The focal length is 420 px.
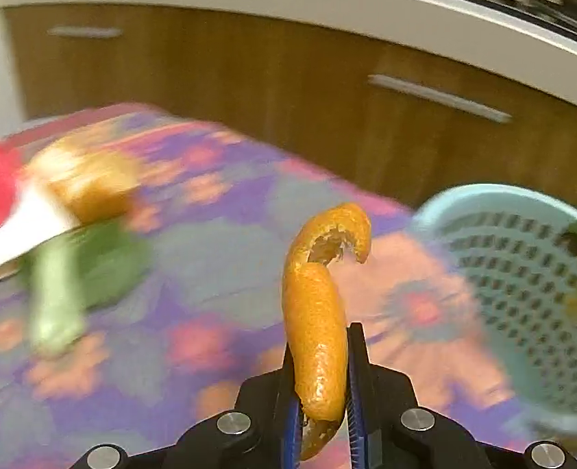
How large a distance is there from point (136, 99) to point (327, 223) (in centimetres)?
52.7

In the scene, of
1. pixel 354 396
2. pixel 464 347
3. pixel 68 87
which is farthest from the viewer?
pixel 68 87

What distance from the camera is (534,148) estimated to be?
1.296 feet

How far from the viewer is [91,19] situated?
0.49 metres

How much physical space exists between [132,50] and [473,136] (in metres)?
0.44

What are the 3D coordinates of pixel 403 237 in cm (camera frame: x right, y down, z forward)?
(7.1, 0.2, 25.2)

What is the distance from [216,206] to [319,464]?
0.537 ft

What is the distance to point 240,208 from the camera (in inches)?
10.17

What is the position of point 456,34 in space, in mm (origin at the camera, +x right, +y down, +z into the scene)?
(154, -190, 343)

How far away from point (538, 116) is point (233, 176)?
0.32 m

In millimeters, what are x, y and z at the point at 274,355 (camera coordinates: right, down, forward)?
(-7, 56, 189)

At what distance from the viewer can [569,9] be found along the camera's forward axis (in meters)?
0.48

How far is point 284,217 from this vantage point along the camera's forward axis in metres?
0.26

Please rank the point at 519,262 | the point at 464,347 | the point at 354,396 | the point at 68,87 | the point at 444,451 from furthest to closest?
the point at 68,87 > the point at 519,262 > the point at 464,347 > the point at 354,396 > the point at 444,451

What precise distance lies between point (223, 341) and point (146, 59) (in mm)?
450

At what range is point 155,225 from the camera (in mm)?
244

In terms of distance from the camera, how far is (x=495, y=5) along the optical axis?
37.4 cm

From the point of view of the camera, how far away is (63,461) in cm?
14.2

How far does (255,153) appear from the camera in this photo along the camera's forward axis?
0.991 ft

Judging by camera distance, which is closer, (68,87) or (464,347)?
(464,347)

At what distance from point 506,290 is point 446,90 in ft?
0.84

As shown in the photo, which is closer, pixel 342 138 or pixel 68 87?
pixel 342 138

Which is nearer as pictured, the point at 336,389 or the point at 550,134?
the point at 336,389
